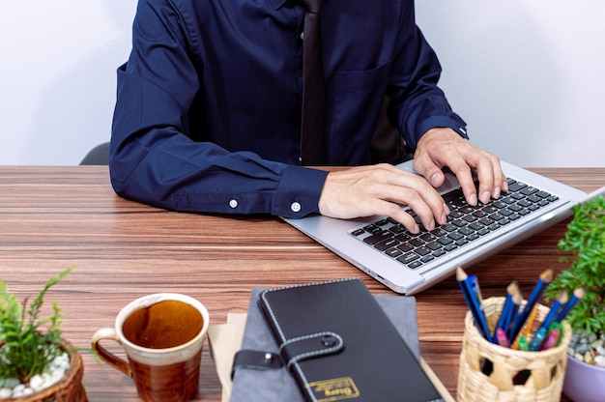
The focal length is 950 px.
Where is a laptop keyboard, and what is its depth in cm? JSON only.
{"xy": [455, 225], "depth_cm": 116.8}
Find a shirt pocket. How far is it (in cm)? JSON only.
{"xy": [359, 103], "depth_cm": 158.9}
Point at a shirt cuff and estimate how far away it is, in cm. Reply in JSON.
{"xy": [299, 191], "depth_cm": 121.6}
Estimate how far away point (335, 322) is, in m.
0.92
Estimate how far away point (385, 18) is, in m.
1.57
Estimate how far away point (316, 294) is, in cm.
96.1
